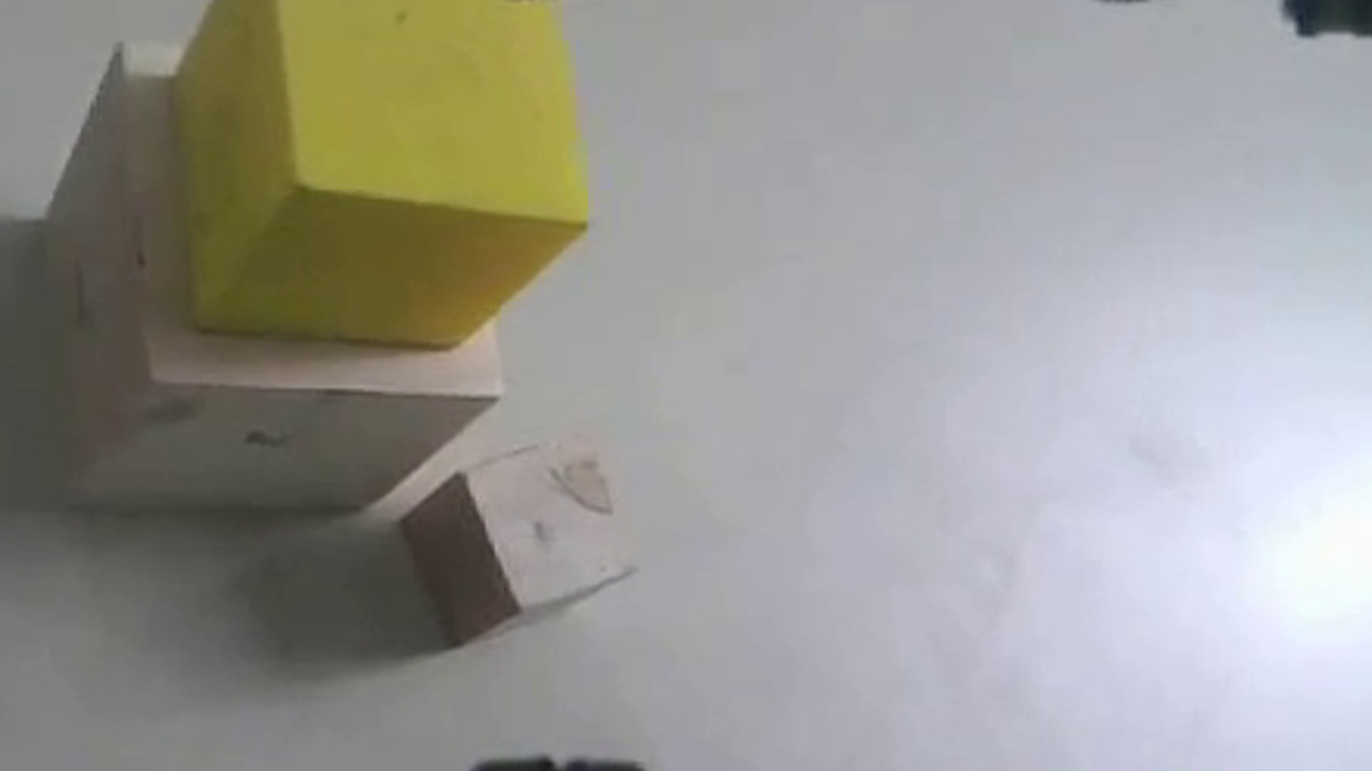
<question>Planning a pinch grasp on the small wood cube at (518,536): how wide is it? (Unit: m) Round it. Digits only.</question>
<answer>0.05</answer>
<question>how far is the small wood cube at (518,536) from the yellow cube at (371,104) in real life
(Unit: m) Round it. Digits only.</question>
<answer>0.13</answer>
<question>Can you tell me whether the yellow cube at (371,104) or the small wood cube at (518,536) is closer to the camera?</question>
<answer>yellow cube</answer>
